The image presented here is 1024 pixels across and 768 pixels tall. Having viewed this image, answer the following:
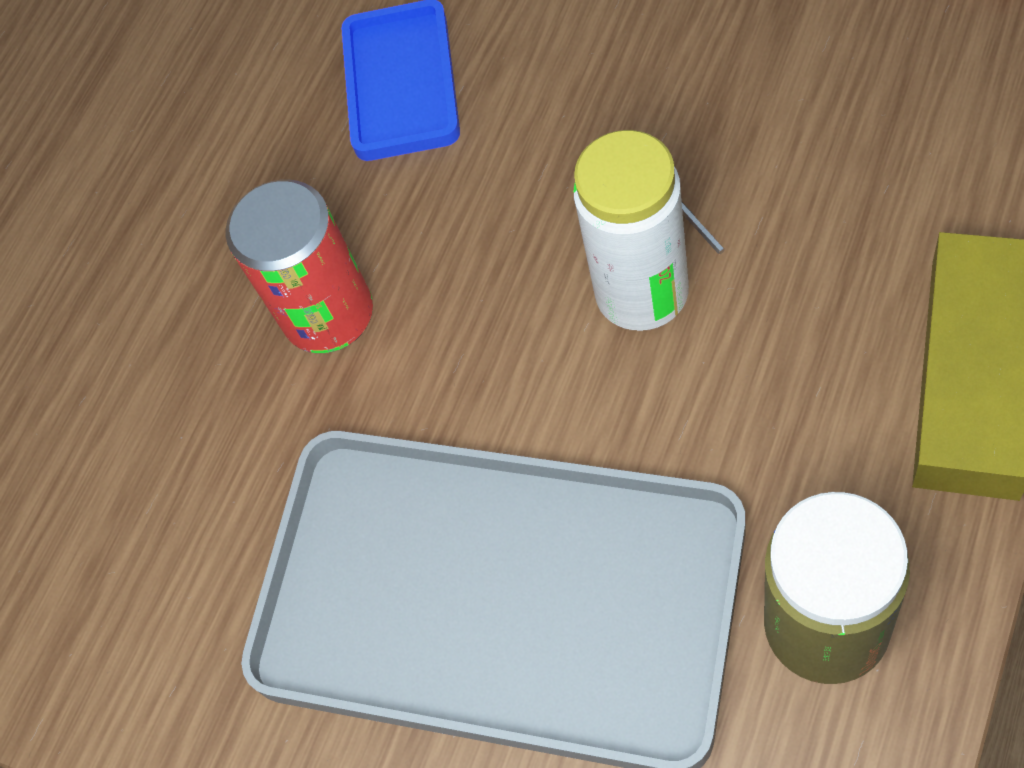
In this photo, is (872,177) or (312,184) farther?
(312,184)

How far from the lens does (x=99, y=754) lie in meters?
0.87

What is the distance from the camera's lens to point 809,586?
70.7 centimetres

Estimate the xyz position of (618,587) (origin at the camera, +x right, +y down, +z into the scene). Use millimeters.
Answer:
(65, 124, 858)

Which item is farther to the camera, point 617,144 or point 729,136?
point 729,136

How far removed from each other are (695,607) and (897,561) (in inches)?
6.62

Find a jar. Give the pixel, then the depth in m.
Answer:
(834, 586), 0.706 m

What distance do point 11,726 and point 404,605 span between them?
0.852ft

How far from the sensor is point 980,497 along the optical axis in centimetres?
85.0

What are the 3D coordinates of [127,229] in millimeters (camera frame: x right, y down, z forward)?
(-283, -114, 1035)

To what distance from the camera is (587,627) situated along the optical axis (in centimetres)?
85.0

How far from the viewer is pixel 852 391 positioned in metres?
0.89

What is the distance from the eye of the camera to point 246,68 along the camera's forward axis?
108.3 cm

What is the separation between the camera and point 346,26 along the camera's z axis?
3.506 ft

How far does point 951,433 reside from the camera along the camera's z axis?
2.721 feet

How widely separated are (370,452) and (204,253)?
211mm

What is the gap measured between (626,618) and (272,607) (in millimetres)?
222
